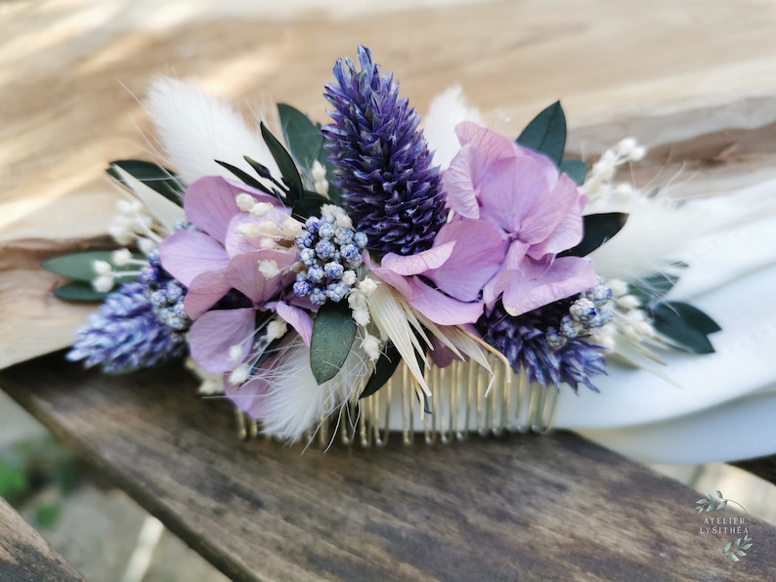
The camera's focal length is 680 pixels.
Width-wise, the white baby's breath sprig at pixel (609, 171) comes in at 1.2 cm.
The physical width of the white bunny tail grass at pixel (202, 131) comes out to 1.9 cm.
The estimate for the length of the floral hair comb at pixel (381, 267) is 14.0 cm.
